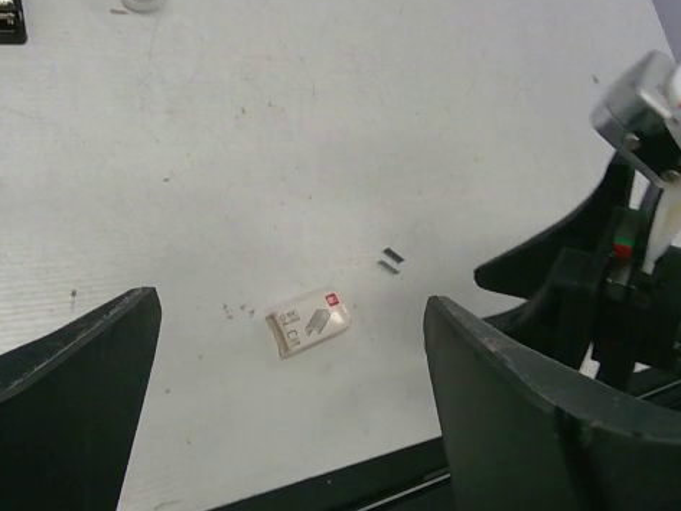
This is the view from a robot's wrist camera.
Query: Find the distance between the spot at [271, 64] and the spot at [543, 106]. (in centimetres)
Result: about 30.4 cm
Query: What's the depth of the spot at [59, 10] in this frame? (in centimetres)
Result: about 37.3 cm
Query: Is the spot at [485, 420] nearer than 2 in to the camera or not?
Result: no
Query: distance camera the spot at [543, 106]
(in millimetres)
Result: about 595 mm
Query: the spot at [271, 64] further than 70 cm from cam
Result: no
